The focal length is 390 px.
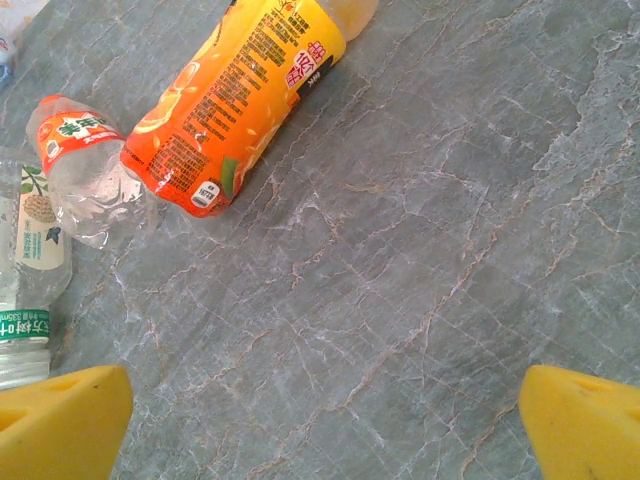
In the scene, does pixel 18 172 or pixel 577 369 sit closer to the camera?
pixel 577 369

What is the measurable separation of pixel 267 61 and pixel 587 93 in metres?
0.147

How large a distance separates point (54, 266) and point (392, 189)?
243mm

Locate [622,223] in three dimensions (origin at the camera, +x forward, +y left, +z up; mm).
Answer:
(157, -121, 5)

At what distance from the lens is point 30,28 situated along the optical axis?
0.404 meters

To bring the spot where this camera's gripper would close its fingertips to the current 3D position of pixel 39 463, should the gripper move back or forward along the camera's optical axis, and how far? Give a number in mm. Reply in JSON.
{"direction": "back", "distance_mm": 27}

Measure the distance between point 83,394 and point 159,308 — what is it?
18.6cm

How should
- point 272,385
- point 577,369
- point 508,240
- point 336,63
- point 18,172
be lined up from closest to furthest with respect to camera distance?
point 577,369 < point 508,240 < point 272,385 < point 336,63 < point 18,172

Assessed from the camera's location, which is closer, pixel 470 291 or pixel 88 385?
pixel 88 385

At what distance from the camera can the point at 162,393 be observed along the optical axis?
0.781ft

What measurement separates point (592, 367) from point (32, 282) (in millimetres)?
325

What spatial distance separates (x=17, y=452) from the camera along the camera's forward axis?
0.062 metres

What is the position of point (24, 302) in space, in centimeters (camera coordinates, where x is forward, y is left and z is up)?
(26.1, 20.2, -4.4)

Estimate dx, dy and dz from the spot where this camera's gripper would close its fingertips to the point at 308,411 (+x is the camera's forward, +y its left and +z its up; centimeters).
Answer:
(10.4, 0.8, -5.3)

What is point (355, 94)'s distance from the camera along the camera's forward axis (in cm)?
22.3

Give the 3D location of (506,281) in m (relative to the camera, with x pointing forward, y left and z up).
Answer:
(0.171, -0.080, -0.020)

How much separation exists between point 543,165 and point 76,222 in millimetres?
249

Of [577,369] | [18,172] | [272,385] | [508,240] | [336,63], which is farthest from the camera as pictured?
[18,172]

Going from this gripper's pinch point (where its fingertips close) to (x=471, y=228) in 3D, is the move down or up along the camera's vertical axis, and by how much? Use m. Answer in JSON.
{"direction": "up", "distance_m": 0.039}

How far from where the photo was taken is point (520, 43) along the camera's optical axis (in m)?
0.189

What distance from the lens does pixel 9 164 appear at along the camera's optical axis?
0.891ft

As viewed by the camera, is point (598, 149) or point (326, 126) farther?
point (326, 126)

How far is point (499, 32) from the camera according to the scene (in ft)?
0.639

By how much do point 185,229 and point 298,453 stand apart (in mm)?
151

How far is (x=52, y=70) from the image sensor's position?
1.208 ft

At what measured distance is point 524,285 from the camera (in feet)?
0.551

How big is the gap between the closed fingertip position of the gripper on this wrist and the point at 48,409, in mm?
55
